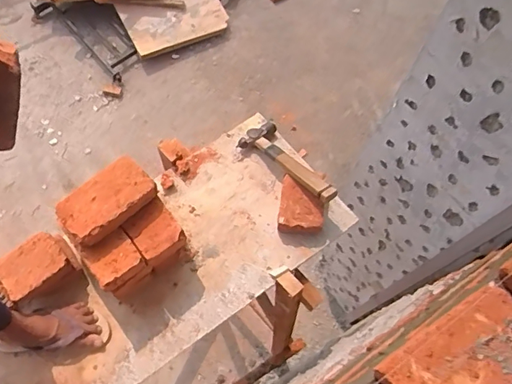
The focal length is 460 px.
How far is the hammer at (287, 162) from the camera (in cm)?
113.0
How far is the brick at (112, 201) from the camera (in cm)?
97.2
